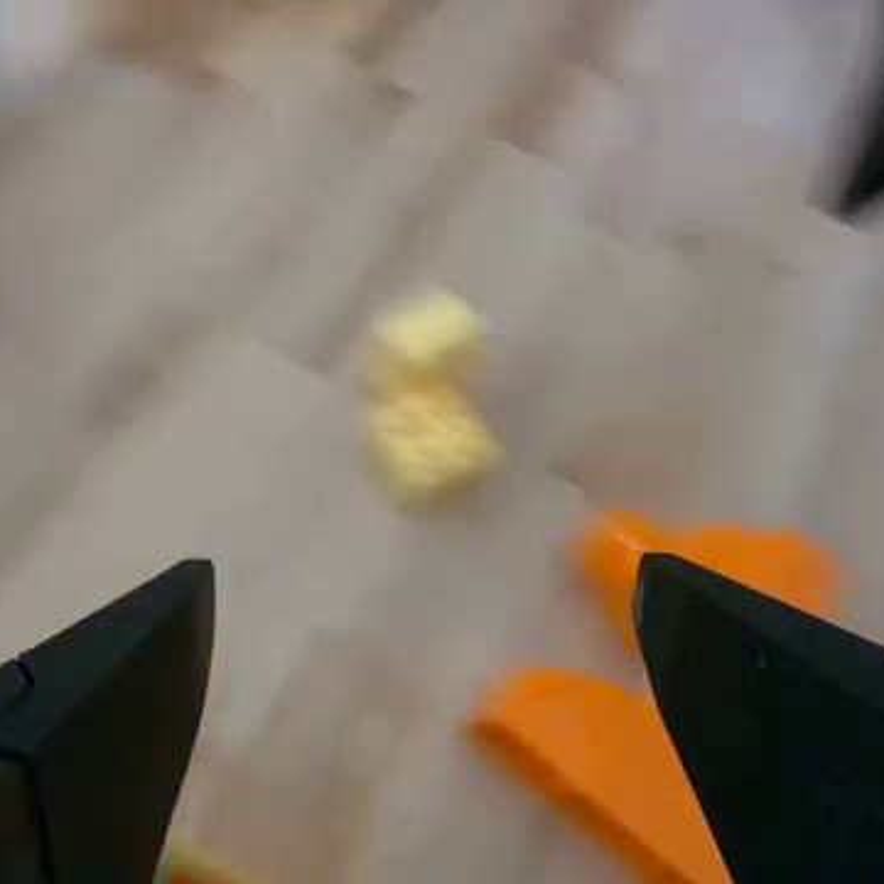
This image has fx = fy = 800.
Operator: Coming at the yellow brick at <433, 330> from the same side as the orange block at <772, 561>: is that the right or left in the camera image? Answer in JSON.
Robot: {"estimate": "right"}
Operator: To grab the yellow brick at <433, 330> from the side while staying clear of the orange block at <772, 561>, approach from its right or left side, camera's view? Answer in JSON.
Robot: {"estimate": "left"}
